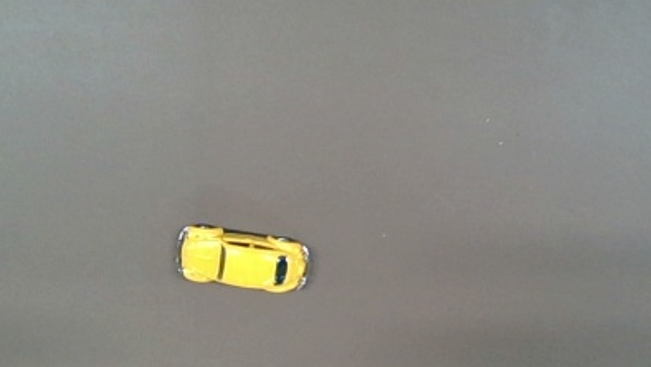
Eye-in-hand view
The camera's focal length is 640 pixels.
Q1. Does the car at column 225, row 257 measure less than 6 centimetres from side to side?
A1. Yes.

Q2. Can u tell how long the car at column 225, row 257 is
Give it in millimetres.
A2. 110 millimetres.

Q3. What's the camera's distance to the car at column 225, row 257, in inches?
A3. 20.8 inches.

